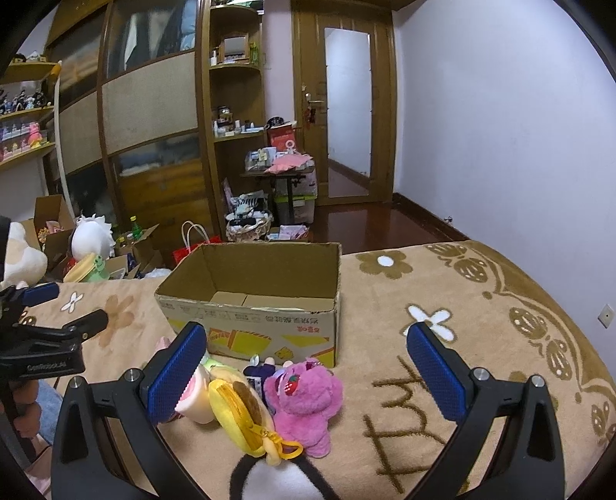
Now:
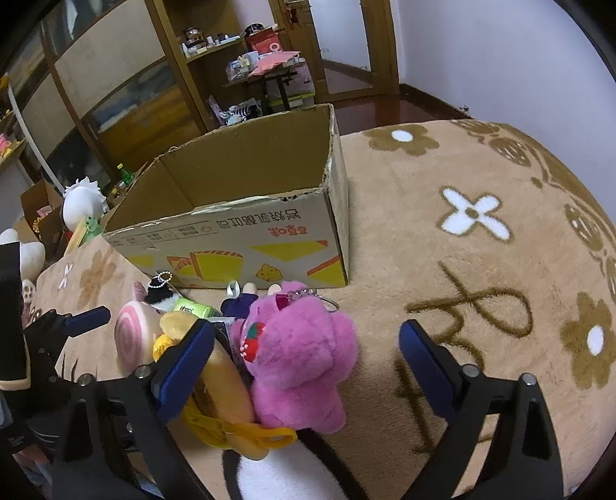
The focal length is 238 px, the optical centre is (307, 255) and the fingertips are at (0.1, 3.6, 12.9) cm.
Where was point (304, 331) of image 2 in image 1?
[319, 381]
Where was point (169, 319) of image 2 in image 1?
[222, 370]
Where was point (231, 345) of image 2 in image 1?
[262, 391]
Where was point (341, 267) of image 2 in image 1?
[333, 355]
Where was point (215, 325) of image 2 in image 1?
[247, 380]
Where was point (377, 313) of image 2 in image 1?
[353, 385]
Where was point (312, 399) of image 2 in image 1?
[315, 424]
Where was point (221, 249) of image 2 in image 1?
[258, 332]
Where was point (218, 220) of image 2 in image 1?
[267, 315]
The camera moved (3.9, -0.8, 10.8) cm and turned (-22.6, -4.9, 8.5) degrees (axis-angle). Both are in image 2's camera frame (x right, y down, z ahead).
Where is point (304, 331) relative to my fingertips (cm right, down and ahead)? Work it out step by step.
Same point in image 1: (319, 381)
Lens distortion: too large to triangulate
Estimated depth ≈ 10.2 cm
Right of the camera = (x − centre x) × depth / focal length = (304 − 307) × 10.2 / 238 = -0.1 cm
Down from the camera = (y − centre y) × depth / focal length = (331 − 255) × 10.2 / 238 = 3.3 cm
From the fingertips = (right, down, depth) − fingertips = (-0.1, 3.3, 10.2) − (0.1, 3.6, 12.9) = (-0.2, -0.3, -2.7) cm
Is that point where the fingertips would close? maybe
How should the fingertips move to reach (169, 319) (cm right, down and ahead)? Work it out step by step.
Same point in image 1: (222, 370)
Lens distortion: too large to triangulate
Estimated depth ≈ 13.4 cm
Right of the camera ≈ -9.1 cm
Down from the camera ≈ 4.2 cm
From the fingertips = (right, down, depth) − fingertips = (-9.1, 4.2, 13.4) − (0.1, 3.6, 12.9) = (-9.2, 0.6, 0.5) cm
Is that point where the fingertips would close? no
